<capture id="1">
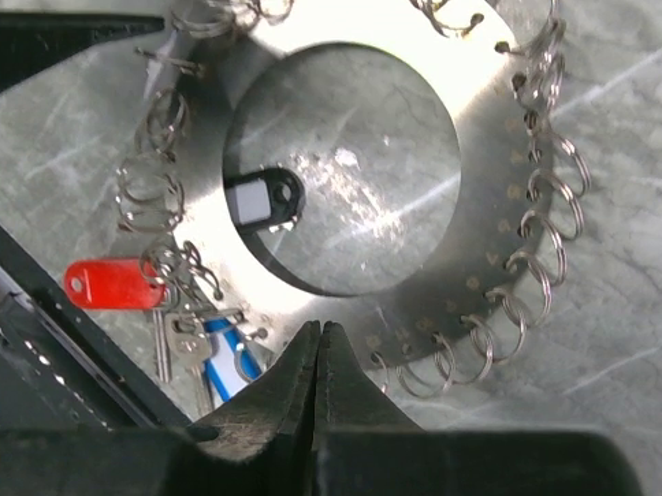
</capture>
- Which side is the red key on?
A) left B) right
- A
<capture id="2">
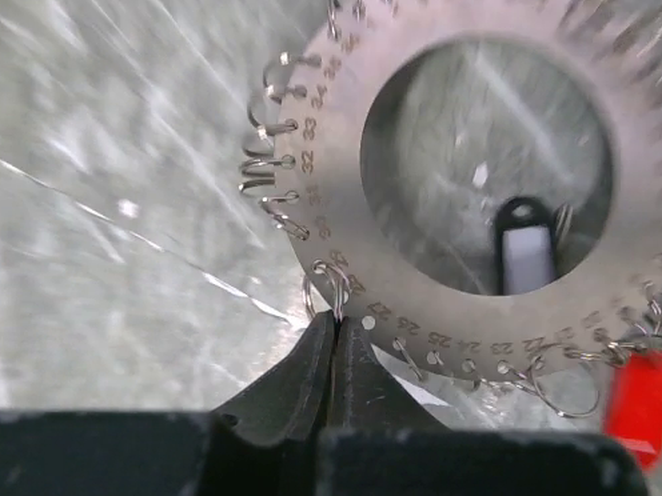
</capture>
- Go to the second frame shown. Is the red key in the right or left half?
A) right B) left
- A
